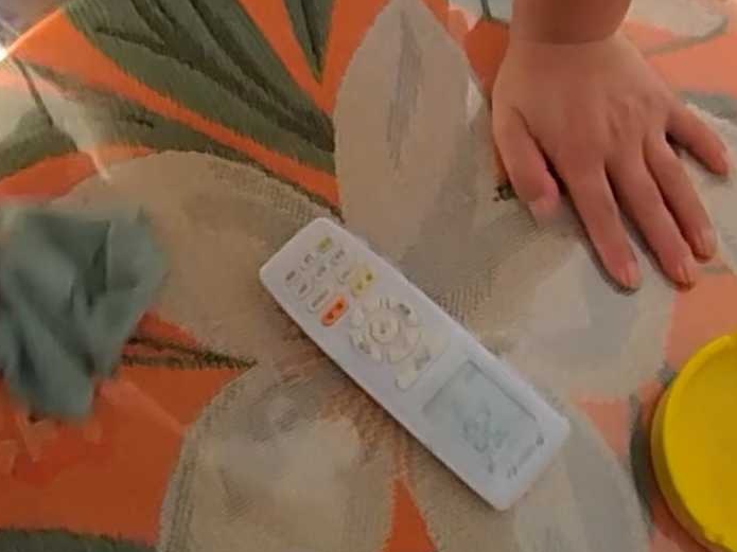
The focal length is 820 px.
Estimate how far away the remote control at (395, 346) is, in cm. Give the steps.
Edge pixels: (284, 243), (540, 475)
Physical span parallel to the image plane ≈ 16.3 cm
Span in pixels = √((540 - 284)² + (475 - 243)²) = 345 px
Distance = focal length × physical span / span in pixels = 820 × 16.3 / 345 = 38.7 cm
